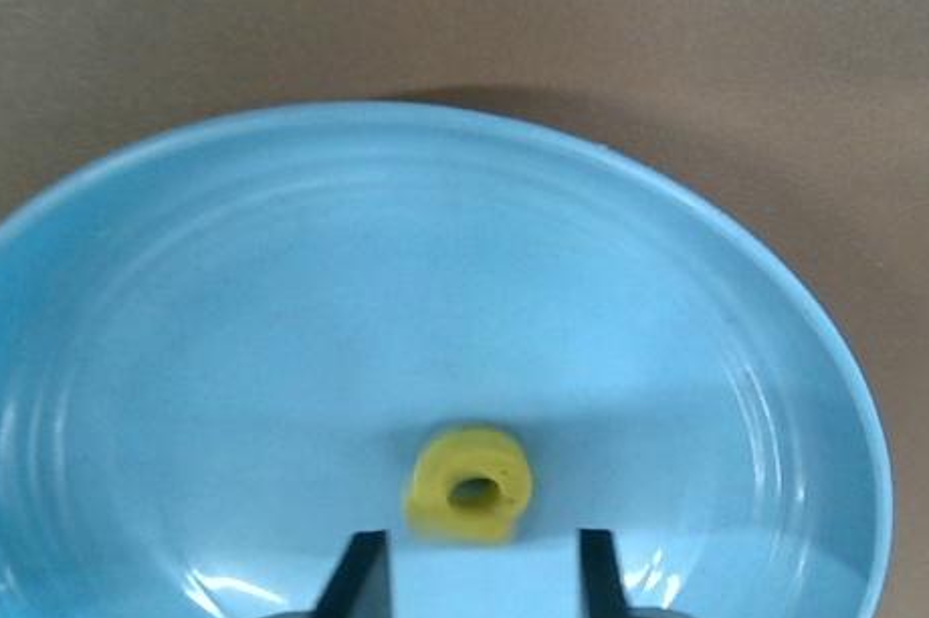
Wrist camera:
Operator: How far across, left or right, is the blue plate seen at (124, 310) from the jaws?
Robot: Left: 2.6 in
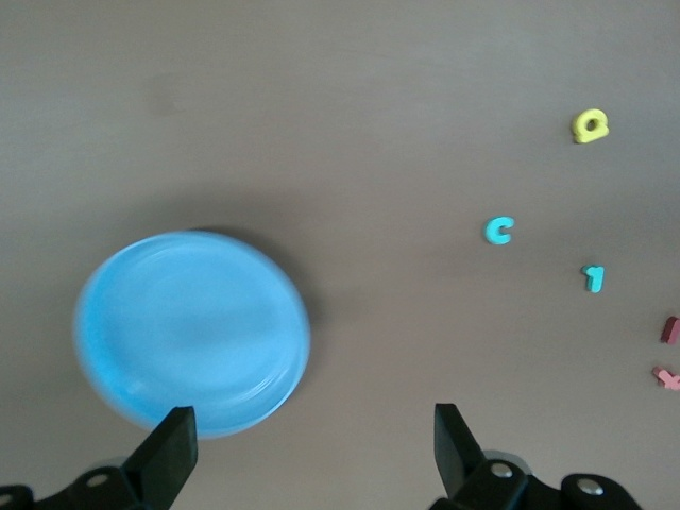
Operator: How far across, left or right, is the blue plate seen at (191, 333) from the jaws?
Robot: Left: 5.3 in
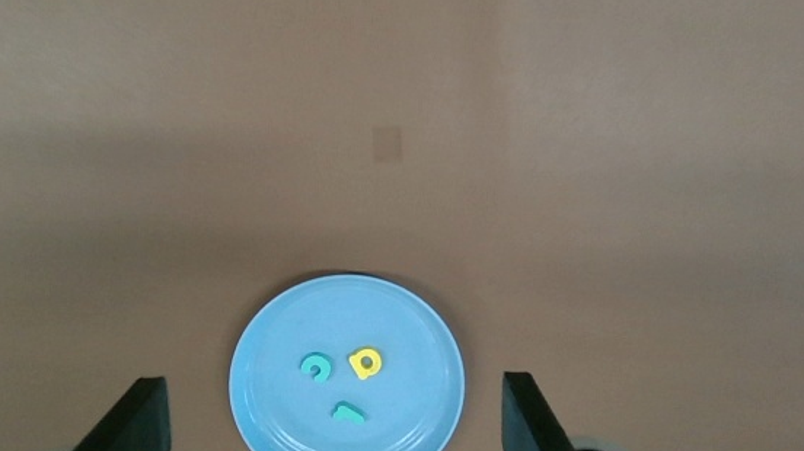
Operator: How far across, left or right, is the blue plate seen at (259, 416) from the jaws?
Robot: Left: 3.6 in
